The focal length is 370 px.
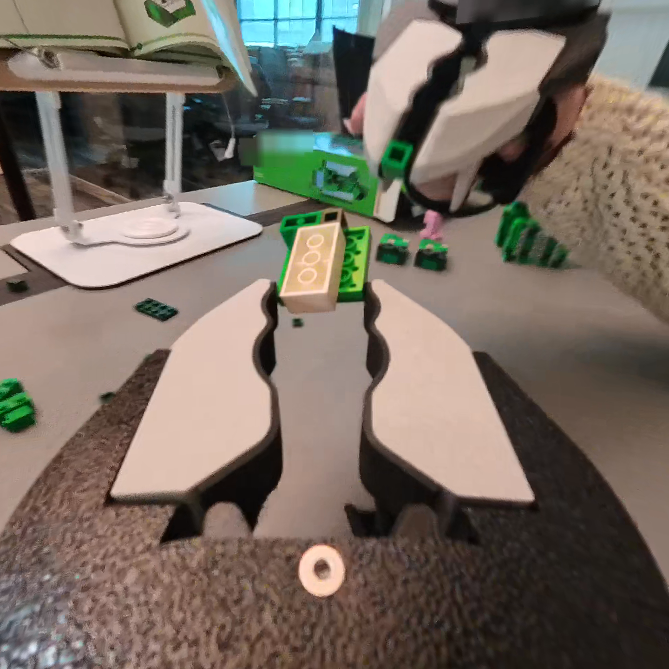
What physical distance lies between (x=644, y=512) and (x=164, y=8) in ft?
1.524

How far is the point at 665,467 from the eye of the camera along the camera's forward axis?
223 millimetres

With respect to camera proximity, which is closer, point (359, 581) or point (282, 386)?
point (359, 581)

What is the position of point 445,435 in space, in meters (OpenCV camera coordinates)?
(0.021, 0.019, 0.075)

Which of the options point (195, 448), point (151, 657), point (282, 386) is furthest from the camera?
point (282, 386)

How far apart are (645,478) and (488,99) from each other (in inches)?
8.36

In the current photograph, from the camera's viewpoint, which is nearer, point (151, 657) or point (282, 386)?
point (151, 657)

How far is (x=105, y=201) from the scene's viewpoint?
2461mm

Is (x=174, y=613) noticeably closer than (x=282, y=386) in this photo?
Yes

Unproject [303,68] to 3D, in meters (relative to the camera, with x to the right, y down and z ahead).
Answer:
(-0.345, -2.887, 3.828)

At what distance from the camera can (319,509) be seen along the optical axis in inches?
7.01

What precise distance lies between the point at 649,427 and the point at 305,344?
226 millimetres

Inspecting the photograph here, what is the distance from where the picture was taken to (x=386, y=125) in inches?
5.11

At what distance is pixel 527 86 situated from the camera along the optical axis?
13.1 cm

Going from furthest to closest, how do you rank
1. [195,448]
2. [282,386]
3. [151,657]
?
[282,386]
[195,448]
[151,657]

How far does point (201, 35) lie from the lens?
0.297 meters

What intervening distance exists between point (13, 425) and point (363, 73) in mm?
1634

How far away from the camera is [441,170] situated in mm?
129

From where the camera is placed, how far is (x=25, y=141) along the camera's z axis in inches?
121.16

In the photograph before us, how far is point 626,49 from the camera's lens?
120.38 inches

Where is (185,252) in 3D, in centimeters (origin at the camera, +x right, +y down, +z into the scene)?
(-15.7, -8.8, 37.9)

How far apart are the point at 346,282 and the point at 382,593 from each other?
0.093m
